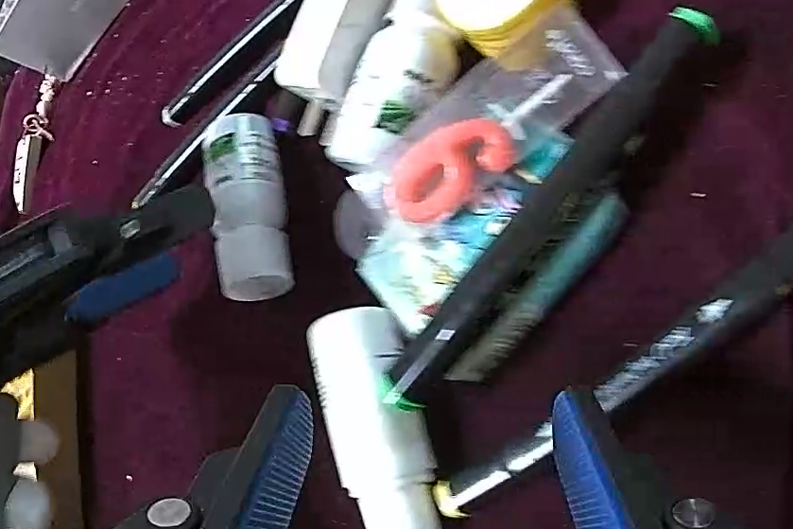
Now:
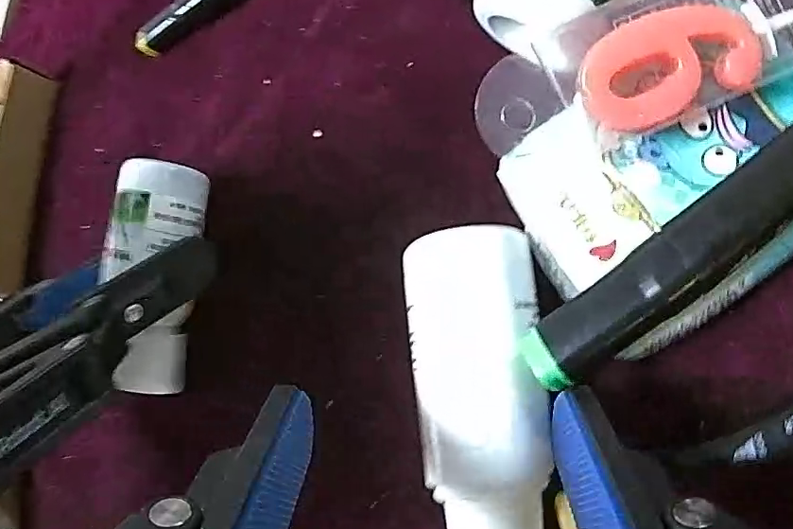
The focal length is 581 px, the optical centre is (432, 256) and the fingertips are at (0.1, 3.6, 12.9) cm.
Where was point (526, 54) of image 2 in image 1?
[360, 185]
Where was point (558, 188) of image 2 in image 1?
[397, 273]
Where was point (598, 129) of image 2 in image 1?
[412, 226]
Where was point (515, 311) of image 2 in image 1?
[375, 361]
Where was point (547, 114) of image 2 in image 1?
[383, 223]
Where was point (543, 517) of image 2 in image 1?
[430, 501]
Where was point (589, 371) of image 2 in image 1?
[437, 394]
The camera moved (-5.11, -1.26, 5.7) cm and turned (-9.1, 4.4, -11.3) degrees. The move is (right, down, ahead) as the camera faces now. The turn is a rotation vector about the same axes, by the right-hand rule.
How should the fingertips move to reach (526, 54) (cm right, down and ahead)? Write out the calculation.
Match in image 1: (360, 185)
Lens distortion: small
Corrected for the turn = (360, 185) rotated by (9.1, -4.4, 11.3) degrees = (337, 70)
Shift in x = 337 − 526 = -189 px
Pixels from centre = 337 − 432 = -95 px
Depth = (focal length × move right − pixels from centre × move ahead) ÷ shift = (581 × (-5.11) − (-95) × 5.7) ÷ (-189) = (-2968.91 − (-541.5)) ÷ (-189) = -2427.41 ÷ (-189) = 12.8 cm
Right of the camera ≈ 2.2 cm
Down from the camera ≈ -4.7 cm
From the fingertips = (right, down, depth) − fingertips = (2.2, -4.7, 12.8) − (0.1, 3.6, 12.9) = (2.1, -8.3, -0.1) cm
Between the fingers? no
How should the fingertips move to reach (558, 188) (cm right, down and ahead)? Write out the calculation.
Match in image 1: (397, 273)
Lens distortion: small
Corrected for the turn = (397, 273) rotated by (9.1, -4.4, 11.3) degrees = (358, 169)
Shift in x = 358 − 558 = -200 px
Pixels from centre = 358 − 432 = -74 px
Depth = (focal length × move right − pixels from centre × move ahead) ÷ shift = (581 × (-5.11) − (-74) × 5.7) ÷ (-200) = (-2968.91 − (-421.8)) ÷ (-200) = -2547.11 ÷ (-200) = 12.7 cm
Right of the camera = (x − centre x) × depth ÷ focal length = (558 − 432) × 12.7 ÷ 581 = 2.8 cm
Down from the camera = (y − centre y) × depth ÷ focal length = (188 − 256) × 12.7 ÷ 581 = -1.5 cm
From the fingertips = (right, down, depth) − fingertips = (2.8, -1.5, 12.7) − (0.1, 3.6, 12.9) = (2.7, -5.1, -0.2) cm
Between the fingers? no
